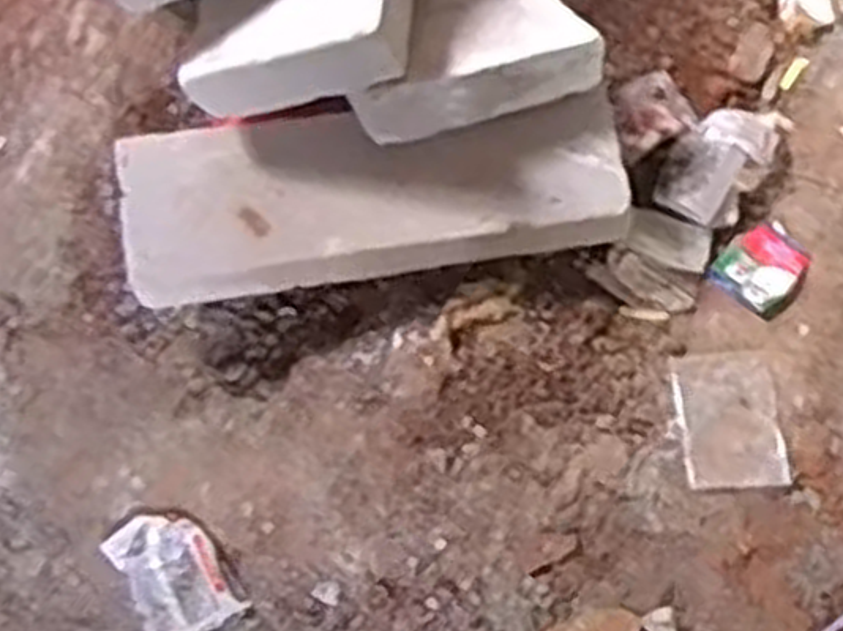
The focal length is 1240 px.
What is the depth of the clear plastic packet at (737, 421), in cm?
146.7
